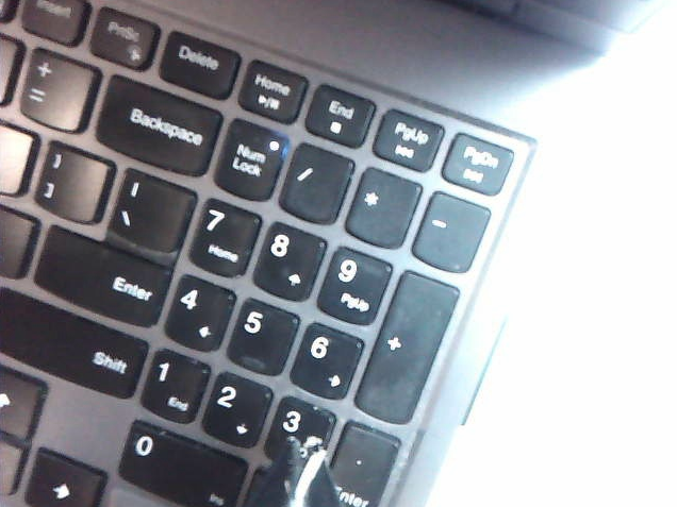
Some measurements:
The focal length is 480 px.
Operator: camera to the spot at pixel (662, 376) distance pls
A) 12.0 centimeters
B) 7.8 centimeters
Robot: A) 12.0 centimeters
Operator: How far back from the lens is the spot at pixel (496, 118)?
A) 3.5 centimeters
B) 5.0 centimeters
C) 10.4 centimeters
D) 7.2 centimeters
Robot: C) 10.4 centimeters
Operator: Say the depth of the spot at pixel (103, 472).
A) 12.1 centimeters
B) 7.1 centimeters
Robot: A) 12.1 centimeters
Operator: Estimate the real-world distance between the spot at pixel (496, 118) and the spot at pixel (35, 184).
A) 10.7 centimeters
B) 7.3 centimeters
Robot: A) 10.7 centimeters
